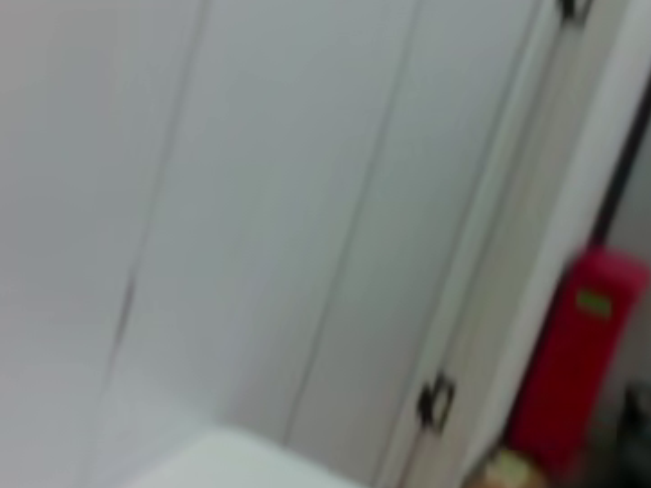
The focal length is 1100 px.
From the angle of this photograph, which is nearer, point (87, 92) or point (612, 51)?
point (87, 92)

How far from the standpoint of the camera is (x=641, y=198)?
323.4 centimetres

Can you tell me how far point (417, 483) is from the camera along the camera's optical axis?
103.56 inches

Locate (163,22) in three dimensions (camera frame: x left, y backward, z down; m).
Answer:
(0.084, -0.571, -0.115)

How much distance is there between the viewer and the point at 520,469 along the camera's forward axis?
311.2cm

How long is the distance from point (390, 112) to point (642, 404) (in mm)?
2472

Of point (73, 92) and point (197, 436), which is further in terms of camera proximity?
point (197, 436)

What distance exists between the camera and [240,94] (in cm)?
68.8

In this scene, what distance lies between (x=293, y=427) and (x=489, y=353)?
1499 millimetres

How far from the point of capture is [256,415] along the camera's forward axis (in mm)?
962

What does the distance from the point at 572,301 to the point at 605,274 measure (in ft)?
0.376

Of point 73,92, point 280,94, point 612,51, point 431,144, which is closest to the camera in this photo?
point 73,92

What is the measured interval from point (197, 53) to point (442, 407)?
2057 millimetres

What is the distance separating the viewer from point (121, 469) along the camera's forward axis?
0.741 meters

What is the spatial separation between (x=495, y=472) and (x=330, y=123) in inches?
92.26

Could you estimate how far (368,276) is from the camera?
45.06 inches

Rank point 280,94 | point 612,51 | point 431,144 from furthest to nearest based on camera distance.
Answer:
1. point 612,51
2. point 431,144
3. point 280,94

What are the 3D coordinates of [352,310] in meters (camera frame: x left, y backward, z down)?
(-0.028, -1.132, 0.069)

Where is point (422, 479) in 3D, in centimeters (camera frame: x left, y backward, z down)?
(-23.2, -262.4, 56.5)

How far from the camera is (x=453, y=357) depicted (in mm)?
2556

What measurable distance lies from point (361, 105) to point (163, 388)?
297mm

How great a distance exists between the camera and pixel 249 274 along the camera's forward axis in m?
0.821
